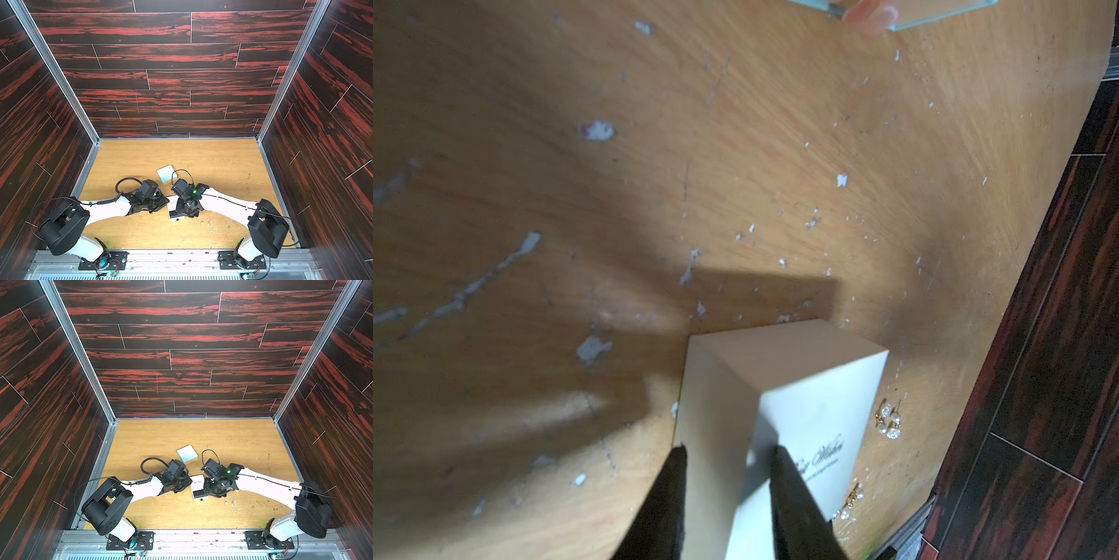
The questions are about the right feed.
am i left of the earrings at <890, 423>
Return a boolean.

true

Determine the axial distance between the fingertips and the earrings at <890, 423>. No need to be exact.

139 mm

